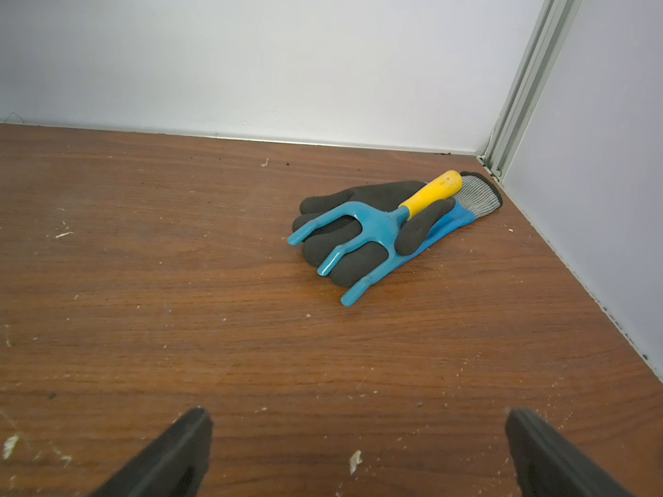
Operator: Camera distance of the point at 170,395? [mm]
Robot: The camera is 190 mm from the point at 170,395.
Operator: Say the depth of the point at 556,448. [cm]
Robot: 7 cm.
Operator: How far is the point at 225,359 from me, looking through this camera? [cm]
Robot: The point at 225,359 sits about 21 cm away.
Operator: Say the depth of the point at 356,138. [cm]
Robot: Close to 47 cm.
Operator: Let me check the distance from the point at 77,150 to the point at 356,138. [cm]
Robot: Looks like 36 cm.
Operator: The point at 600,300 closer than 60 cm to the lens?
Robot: yes
